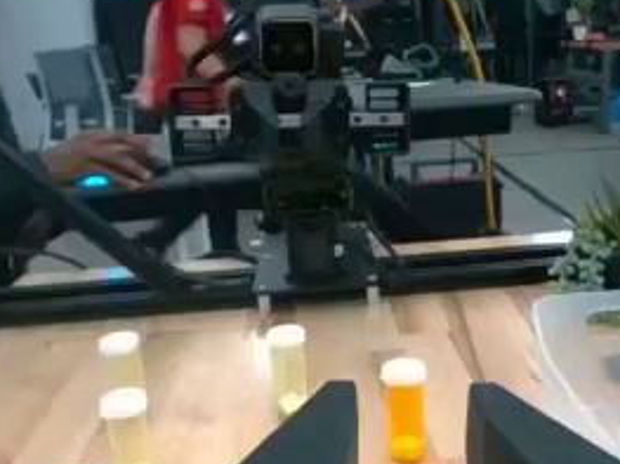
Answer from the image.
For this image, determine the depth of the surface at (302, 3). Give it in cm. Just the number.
62.9
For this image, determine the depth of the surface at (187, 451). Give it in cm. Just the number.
50.8
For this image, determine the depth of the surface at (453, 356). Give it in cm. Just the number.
61.7
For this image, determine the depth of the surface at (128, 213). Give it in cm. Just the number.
114.1
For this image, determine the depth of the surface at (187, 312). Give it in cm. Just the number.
77.4
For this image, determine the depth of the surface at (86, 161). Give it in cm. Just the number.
117.7
